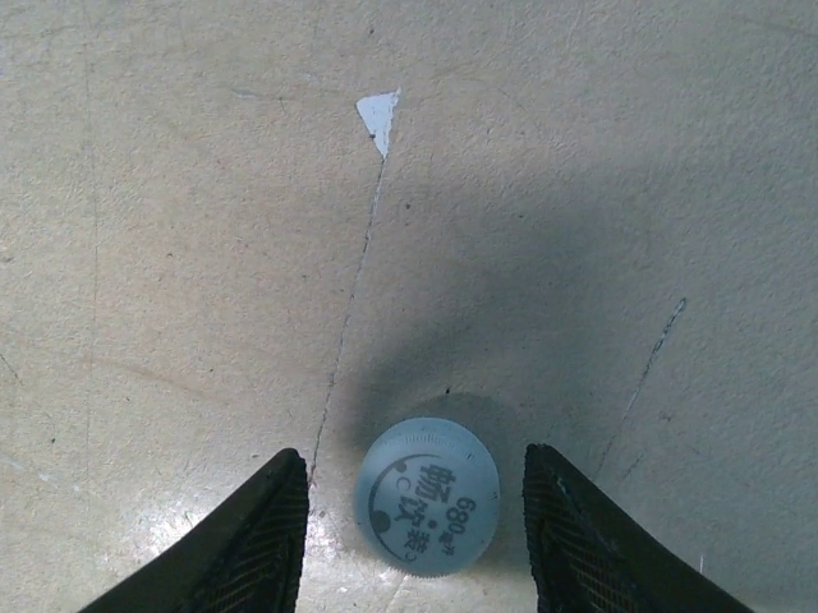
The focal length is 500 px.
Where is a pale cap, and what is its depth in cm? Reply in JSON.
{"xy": [426, 498], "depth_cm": 9.6}
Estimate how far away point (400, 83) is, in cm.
10.9
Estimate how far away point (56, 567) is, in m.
0.122
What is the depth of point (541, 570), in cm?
8.6
